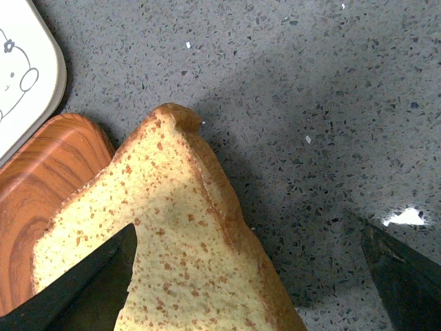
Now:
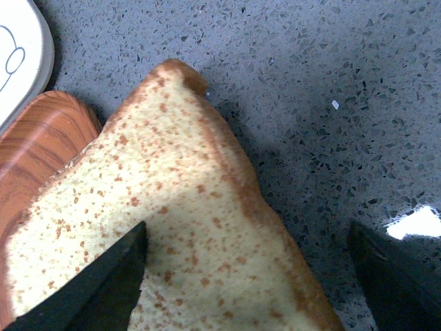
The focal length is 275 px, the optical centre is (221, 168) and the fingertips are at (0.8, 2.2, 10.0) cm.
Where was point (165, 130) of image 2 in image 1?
[161, 165]
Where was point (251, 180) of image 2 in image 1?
[232, 211]
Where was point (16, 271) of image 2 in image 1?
[42, 270]
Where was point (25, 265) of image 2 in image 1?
[49, 266]
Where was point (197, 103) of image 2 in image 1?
[187, 145]
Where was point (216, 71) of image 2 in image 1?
[210, 103]
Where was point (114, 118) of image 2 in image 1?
[121, 151]
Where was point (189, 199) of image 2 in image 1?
[181, 225]
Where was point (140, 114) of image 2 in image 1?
[141, 149]
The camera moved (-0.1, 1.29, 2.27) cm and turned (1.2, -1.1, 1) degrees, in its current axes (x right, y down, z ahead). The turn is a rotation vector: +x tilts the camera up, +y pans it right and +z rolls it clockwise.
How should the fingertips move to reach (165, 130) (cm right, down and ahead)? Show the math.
In image 1: (161, 165)
Lens distortion: small
Without the rotation = (161, 165) rotated by (-1.2, 1.1, -1) degrees = (167, 172)
Shift in y = 172 − 130 = 42 px
Pixels from centre = 172 − 168 = 4 px
Depth = (focal length × move down − pixels from centre × move ahead) ÷ shift = (275 × 1.29 − 4 × 2.27) ÷ 42 = (354.75 − 9.08) ÷ 42 = 345.67 ÷ 42 = 8.2 cm
Right of the camera = (x − centre x) × depth ÷ focal length = (165 − 221) × 8.2 ÷ 275 = -1.7 cm
Down from the camera = (y − centre y) × depth ÷ focal length = (130 − 168) × 8.2 ÷ 275 = -1.1 cm
Offset = (right, down, depth) − fingertips = (-1.7, -1.1, 8.2) − (0.8, 2.2, 10.0) = (-2.5, -3.3, -1.8) cm
If I closed now, would that point be between the fingertips? no
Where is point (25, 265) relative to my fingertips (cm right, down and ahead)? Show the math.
In image 1: (49, 266)
Lens distortion: small
Without the rotation = (49, 266) rotated by (-1.2, 1.1, -1) degrees = (57, 274)
Shift in x = 57 − 25 = 32 px
Pixels from centre = 57 − 221 = -164 px
Depth = (focal length × move right − pixels from centre × move ahead) ÷ shift = (275 × (-0.1) − (-164) × 2.27) ÷ 32 = (-27.5 − (-372.28)) ÷ 32 = 344.78 ÷ 32 = 10.8 cm
Right of the camera = (x − centre x) × depth ÷ focal length = (25 − 221) × 10.8 ÷ 275 = -7.7 cm
Down from the camera = (y − centre y) × depth ÷ focal length = (265 − 168) × 10.8 ÷ 275 = 3.8 cm
Offset = (right, down, depth) − fingertips = (-7.7, 3.8, 10.8) − (0.8, 2.2, 10.0) = (-8.5, 1.6, 0.8) cm
If I closed now, would that point be between the fingertips? no
